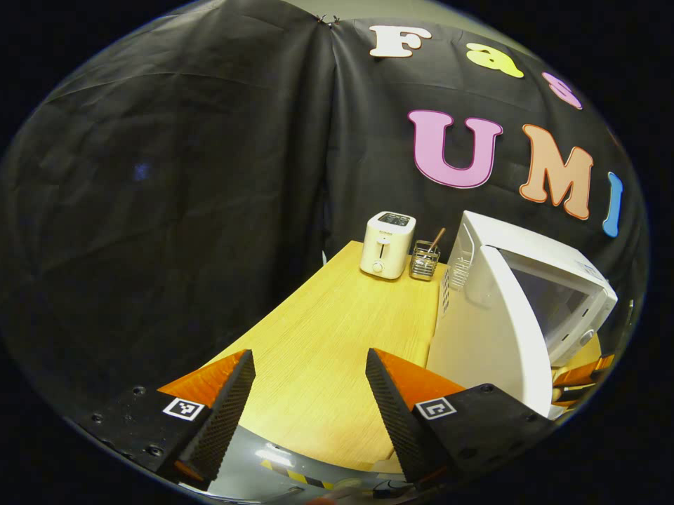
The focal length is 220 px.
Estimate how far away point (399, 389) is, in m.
0.09
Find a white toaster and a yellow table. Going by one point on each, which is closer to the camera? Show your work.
White toaster: at (387, 245), depth: about 56.0 cm
Yellow table: at (326, 344), depth: about 38.4 cm
Compare the depths: 38.4 < 56.0
Closer to the camera: yellow table
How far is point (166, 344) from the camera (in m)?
0.38
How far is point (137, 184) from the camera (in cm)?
27.3
